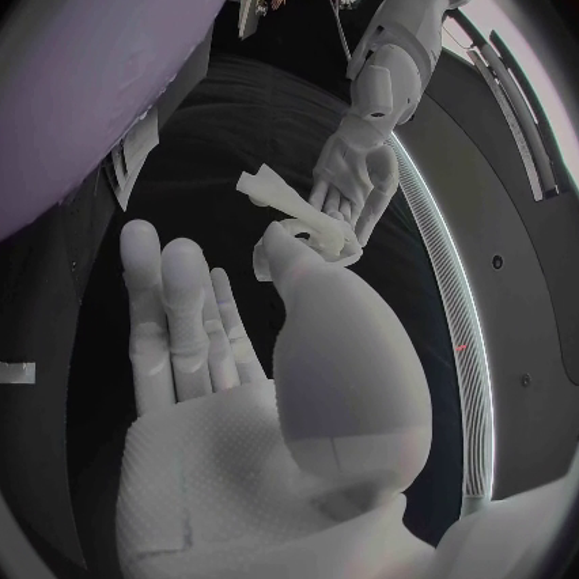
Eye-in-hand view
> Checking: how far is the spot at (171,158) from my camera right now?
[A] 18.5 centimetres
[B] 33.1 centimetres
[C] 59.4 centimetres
C
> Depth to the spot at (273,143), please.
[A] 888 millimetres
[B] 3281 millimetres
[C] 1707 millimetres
A
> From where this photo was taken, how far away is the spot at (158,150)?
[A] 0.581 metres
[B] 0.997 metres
A
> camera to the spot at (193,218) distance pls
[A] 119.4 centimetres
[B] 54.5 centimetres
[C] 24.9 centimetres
B
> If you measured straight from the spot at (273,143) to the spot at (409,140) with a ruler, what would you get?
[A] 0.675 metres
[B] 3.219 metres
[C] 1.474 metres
C
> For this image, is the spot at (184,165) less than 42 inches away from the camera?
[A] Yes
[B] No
A
